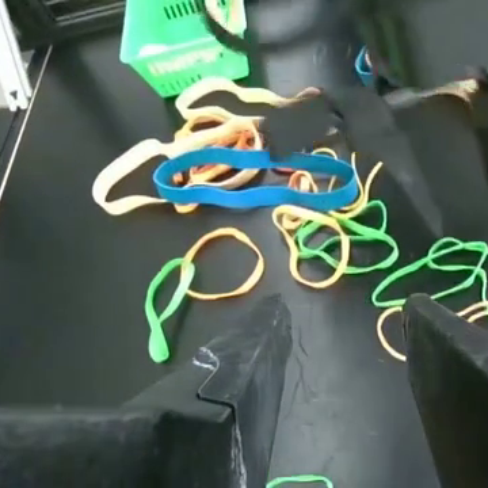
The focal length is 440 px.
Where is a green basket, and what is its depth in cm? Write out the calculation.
Position in the image: (172, 52)
Edge pixels: (121, 48), (229, 48)
Span in pixels = 229 - 121 = 108 px
Physical span ≈ 9.4 cm
Distance = focal length × physical span / span in pixels = 440 × 9.4 / 108 = 38.3 cm
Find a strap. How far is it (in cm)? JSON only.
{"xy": [224, 232], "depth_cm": 33.0}
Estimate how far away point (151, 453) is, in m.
0.035
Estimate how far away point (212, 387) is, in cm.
6.2
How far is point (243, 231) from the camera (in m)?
0.332
